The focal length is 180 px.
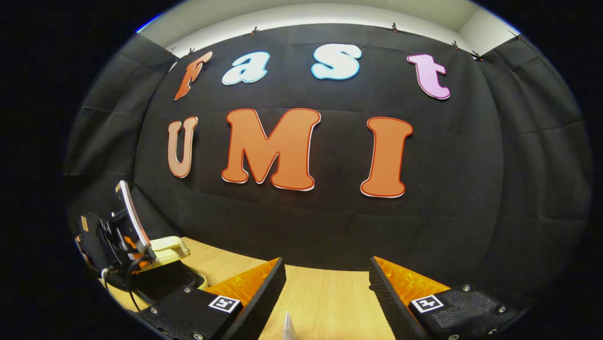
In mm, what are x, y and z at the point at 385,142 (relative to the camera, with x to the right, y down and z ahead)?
(259, -101, 508)

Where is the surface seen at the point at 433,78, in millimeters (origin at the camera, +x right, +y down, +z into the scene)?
(478, -416, 458)

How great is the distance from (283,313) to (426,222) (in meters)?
0.563

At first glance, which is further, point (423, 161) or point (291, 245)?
point (291, 245)

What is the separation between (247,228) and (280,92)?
56.1 centimetres

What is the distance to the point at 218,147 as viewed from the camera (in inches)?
24.32

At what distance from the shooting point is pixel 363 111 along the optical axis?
52.0 cm

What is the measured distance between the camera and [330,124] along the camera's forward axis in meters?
0.539

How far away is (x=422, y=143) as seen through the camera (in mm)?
485

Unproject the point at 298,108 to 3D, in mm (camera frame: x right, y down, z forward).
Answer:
(-15, -229, 558)

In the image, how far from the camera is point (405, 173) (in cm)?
49.8

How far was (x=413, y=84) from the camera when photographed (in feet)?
1.577

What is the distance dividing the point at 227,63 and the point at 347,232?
0.944 m

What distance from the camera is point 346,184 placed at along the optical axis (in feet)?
1.750

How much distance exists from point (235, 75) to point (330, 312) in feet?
3.262

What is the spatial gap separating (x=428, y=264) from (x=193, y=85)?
137.7 centimetres

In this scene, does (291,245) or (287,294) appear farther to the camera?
(291,245)

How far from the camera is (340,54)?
53.3cm

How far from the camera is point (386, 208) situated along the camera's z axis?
51.2 cm

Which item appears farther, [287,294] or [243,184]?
[243,184]

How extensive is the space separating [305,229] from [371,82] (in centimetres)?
61.4
